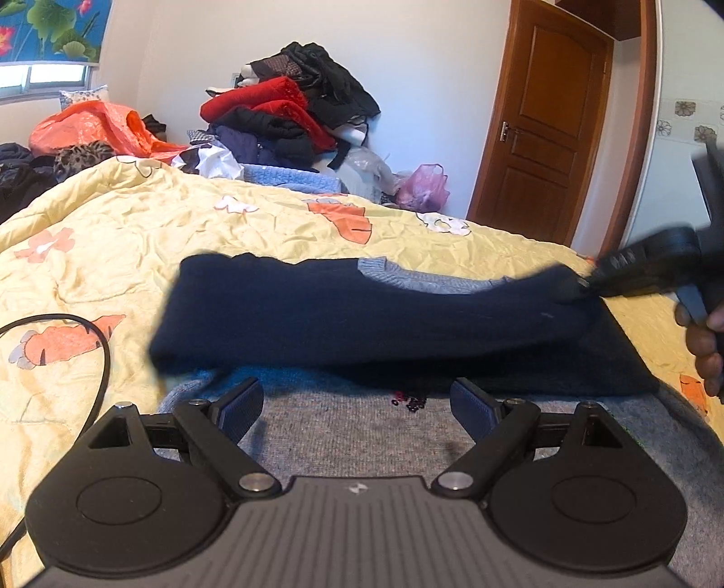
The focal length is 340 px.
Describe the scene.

Grey and navy clothing lies on a bed with a yellow patterned cover, and a second gripper on the right appears to be moving the navy fabric. Behind it are a pile of clothes, some plastic bags and a closed wooden door. Part of a window shows on the left.

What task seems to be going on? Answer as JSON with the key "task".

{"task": "folding a garment on a bed"}

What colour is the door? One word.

Brown

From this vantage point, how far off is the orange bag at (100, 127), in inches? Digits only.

21.7

